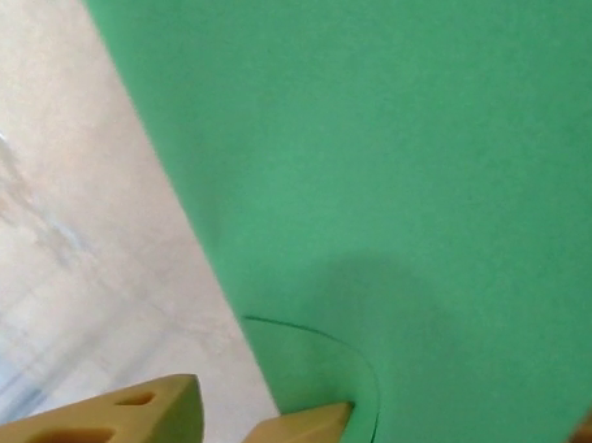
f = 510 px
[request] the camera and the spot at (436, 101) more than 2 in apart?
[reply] yes
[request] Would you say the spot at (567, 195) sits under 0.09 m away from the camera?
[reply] yes
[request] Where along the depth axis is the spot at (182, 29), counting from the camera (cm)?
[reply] The depth is 9.1 cm.
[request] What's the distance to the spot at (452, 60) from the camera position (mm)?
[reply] Roughly 64 mm.
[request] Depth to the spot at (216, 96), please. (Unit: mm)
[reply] 97 mm or so.
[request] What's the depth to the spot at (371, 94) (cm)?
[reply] Its depth is about 7.5 cm.
